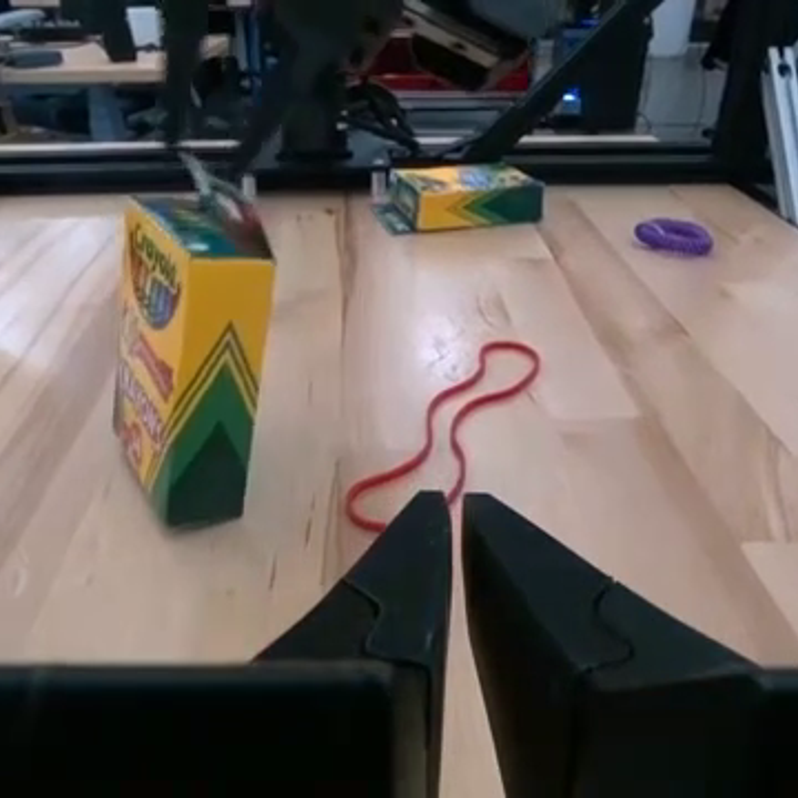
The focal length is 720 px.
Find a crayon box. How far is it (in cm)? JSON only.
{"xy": [191, 353], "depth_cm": 21.7}
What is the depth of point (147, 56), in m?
1.752
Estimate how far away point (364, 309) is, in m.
0.408
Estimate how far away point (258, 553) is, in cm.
24.5
